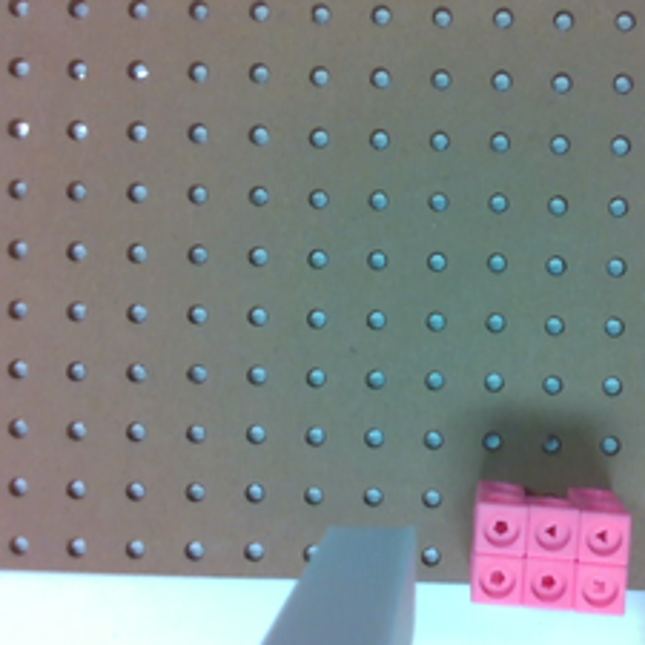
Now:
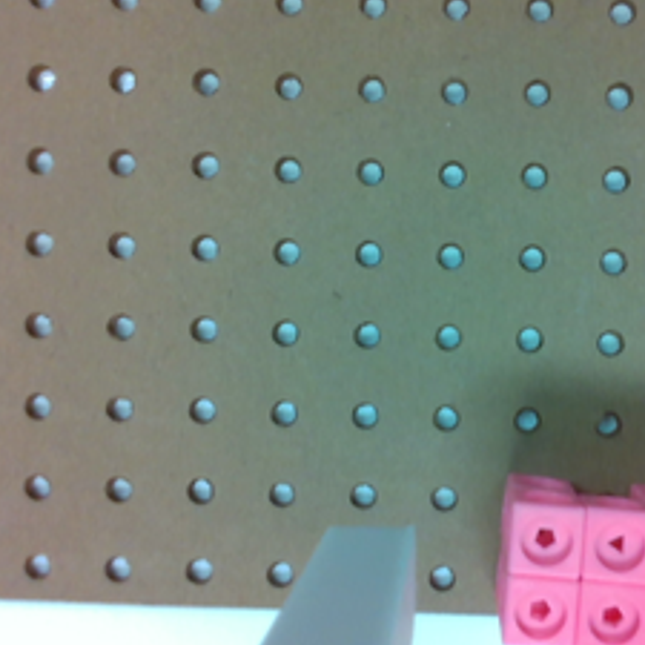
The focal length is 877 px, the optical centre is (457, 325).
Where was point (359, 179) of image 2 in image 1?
[369, 266]
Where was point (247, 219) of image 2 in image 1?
[288, 295]
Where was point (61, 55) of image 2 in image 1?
[152, 178]
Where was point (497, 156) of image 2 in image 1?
[469, 249]
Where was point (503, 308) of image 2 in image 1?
[474, 359]
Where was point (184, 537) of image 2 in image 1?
[243, 527]
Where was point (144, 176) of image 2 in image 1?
[213, 265]
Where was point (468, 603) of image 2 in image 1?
[450, 574]
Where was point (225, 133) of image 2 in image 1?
[271, 233]
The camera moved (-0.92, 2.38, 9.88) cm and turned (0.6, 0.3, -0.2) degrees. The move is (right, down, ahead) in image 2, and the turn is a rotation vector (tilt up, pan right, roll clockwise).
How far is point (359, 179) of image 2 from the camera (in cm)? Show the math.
Match in image 1: (369, 266)
Lens distortion: small
With the camera's turn undone = (369, 266) rotated by (-0.6, -0.3, 0.2) degrees = (365, 275)
Parallax in y = 275 - 179 = 96 px
Pixels from centre = 275 - 325 = -50 px
Depth = (focal length * move down - pixels from centre * move ahead) / parallax = (877 * 2.38 - (-50) * 9.88) / 96 = (2087.26 - (-494)) / 96 = 2581.26 / 96 = 26.9 cm
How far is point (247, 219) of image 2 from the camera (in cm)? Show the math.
Match in image 1: (288, 295)
Lens distortion: small
With the camera's turn undone = (288, 295) rotated by (-0.6, -0.3, 0.2) degrees = (283, 304)
Parallax in y = 304 - 219 = 85 px
Pixels from centre = 304 - 325 = -21 px
Depth = (focal length * move down - pixels from centre * move ahead) / parallax = (877 * 2.38 - (-21) * 9.88) / 85 = (2087.26 - (-207.48)) / 85 = 2294.74 / 85 = 27.0 cm
